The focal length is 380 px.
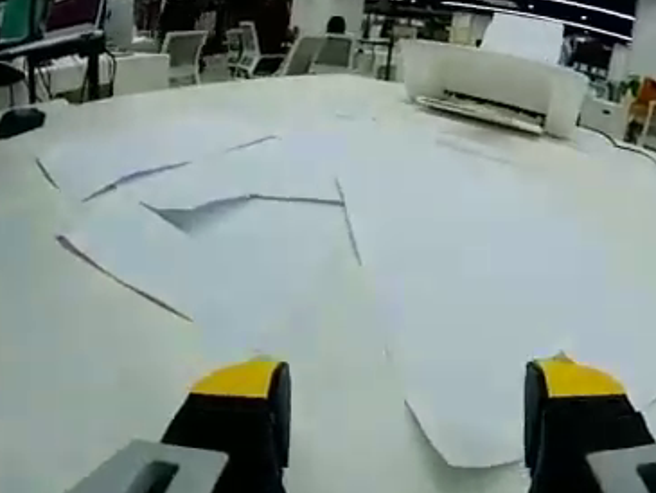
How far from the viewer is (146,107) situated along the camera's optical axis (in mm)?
594

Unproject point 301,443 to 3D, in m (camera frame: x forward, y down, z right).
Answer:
(0.127, 0.073, -0.013)

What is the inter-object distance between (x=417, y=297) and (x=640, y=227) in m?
0.280

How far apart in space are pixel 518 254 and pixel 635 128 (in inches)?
120.50

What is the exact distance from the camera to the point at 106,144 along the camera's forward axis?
406 millimetres

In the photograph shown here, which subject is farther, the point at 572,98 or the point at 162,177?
the point at 572,98

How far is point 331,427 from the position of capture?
13.4cm

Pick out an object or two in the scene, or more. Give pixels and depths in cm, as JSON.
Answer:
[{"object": "printer", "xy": [486, 87], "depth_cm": 70.7}]

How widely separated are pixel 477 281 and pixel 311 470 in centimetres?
15.1

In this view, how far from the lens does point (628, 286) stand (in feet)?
0.674

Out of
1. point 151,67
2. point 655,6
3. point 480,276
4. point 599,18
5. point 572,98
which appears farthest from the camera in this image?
point 599,18

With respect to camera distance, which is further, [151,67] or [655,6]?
[655,6]

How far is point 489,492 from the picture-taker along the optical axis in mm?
105

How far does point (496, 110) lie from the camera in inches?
27.63

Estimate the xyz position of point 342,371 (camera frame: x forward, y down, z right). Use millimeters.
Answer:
(159, 54, 5)

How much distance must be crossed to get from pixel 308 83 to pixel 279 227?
776 millimetres

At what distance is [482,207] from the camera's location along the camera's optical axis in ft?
1.022

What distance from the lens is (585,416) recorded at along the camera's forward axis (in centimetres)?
6.6
